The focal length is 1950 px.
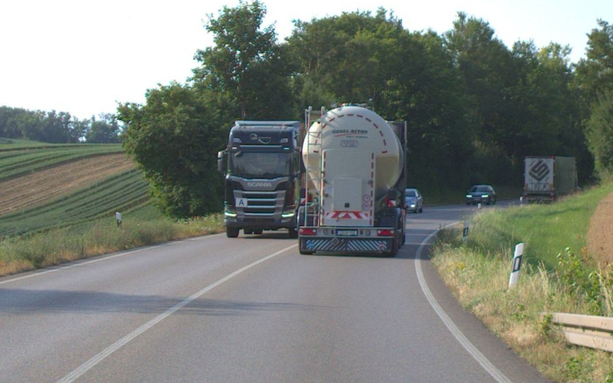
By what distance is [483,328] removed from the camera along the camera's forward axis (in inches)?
911

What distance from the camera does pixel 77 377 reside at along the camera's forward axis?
1621 cm

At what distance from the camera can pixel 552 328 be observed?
2140cm

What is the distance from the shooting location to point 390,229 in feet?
159

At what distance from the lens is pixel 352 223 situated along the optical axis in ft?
159

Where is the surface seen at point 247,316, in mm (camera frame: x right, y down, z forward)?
(-747, 1562, 24540)

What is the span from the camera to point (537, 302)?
2581 cm

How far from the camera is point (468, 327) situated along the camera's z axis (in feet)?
76.5

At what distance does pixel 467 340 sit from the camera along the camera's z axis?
21.2 m

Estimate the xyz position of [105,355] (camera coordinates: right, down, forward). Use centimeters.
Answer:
(-190, 154, 1838)

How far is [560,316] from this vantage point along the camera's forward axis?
21.8m

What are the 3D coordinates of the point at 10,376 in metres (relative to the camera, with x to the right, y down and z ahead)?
(-2.49, 1.55, 16.34)

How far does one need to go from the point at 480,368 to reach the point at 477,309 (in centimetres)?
899
